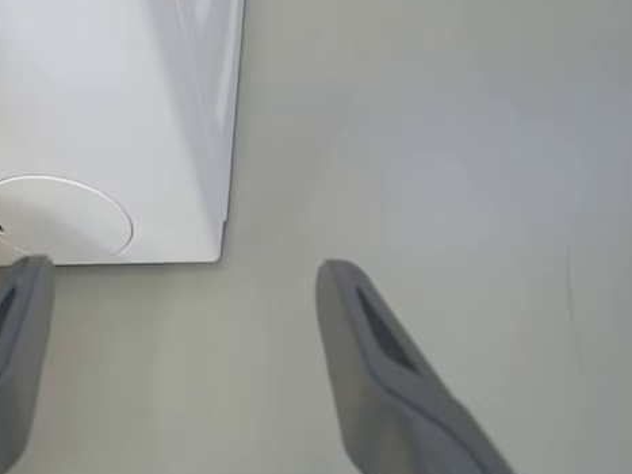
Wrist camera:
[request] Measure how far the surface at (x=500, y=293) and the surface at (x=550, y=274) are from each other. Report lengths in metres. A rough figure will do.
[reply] About 0.04 metres
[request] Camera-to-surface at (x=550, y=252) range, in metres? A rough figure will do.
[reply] About 0.50 metres
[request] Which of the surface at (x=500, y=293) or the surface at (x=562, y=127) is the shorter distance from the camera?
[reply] The surface at (x=500, y=293)
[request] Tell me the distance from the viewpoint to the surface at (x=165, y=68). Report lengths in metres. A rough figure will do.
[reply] About 0.33 metres
